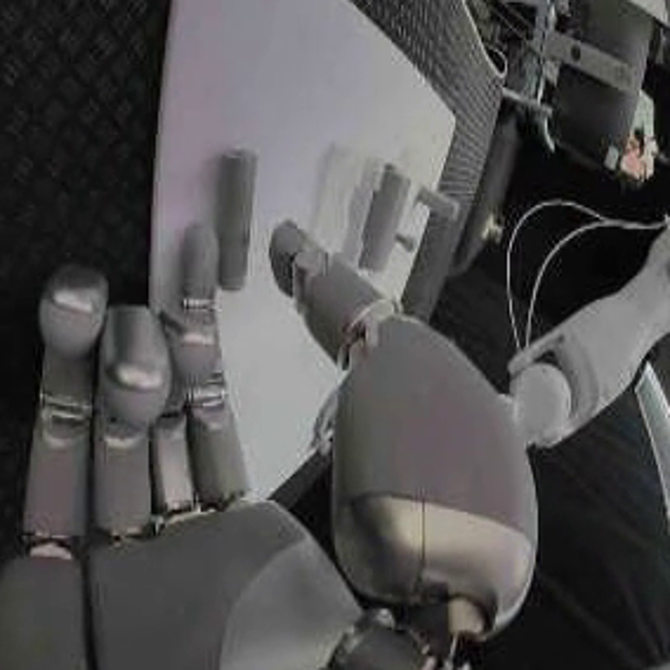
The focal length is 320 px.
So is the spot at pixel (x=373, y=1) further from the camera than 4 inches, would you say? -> Yes
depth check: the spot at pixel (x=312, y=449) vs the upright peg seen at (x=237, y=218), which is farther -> The spot at pixel (x=312, y=449)
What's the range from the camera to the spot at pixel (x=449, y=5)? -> Around 9.9 inches
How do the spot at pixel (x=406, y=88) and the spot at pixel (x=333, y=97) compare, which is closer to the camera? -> The spot at pixel (x=333, y=97)
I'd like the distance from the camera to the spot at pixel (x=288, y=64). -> Around 5.0 inches
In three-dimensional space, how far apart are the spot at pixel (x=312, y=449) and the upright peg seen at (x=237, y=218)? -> Around 13.4 inches
